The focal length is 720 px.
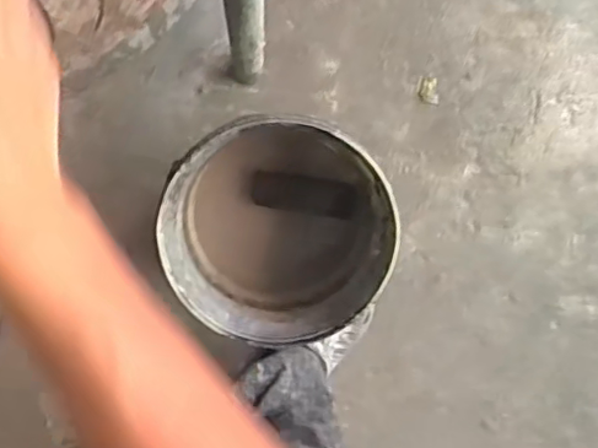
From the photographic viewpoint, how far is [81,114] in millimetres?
1140

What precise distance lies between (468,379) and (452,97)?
51.1 centimetres

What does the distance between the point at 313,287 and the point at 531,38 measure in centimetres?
53.2

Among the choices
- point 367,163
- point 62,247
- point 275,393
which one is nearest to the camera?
point 62,247

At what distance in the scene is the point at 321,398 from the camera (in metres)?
1.125

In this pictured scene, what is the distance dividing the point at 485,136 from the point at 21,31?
102.2cm

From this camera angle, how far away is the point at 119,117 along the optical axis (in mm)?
1234

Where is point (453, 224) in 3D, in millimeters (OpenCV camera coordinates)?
(265, 0, 1252)

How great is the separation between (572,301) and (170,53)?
31.90 inches

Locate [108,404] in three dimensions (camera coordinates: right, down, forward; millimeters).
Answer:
(-74, 70, 280)

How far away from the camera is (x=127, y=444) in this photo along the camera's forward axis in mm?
281

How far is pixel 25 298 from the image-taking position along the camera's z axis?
0.275 meters

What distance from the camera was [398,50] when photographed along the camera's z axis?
1194 millimetres

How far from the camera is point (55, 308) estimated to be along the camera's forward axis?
0.277 metres

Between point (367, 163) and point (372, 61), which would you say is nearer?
point (367, 163)

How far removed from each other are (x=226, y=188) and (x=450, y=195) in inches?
14.99

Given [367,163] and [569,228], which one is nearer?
[367,163]

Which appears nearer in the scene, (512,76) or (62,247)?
(62,247)

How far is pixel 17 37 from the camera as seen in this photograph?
294mm

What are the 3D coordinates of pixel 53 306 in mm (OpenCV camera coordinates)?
(-95, 32, 277)

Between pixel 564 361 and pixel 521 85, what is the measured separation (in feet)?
1.685

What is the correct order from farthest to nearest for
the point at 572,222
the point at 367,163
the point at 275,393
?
1. the point at 572,222
2. the point at 275,393
3. the point at 367,163

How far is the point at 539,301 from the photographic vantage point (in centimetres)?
128.0
